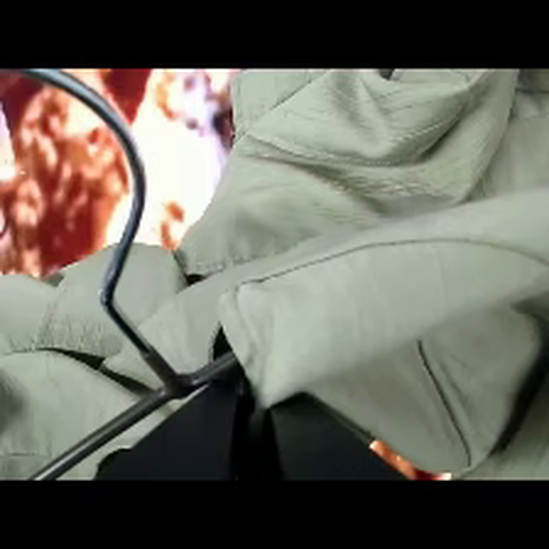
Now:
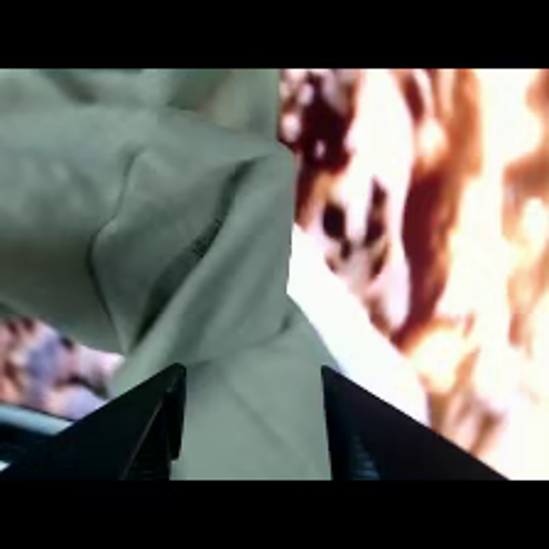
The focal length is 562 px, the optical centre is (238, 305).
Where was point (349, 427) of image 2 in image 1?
on the gripper
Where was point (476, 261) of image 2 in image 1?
out of view
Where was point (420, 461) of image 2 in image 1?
on the gripper
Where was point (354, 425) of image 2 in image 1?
on the gripper
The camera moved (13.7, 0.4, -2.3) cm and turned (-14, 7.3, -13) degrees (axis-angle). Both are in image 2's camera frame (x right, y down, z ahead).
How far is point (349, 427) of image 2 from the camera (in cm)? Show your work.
In image 1: it moves with the camera, so can't triangulate
Depth ~ 16.1 cm
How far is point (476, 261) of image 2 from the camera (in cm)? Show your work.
In image 1: out of view, so can't triangulate
Depth ~ 34.7 cm
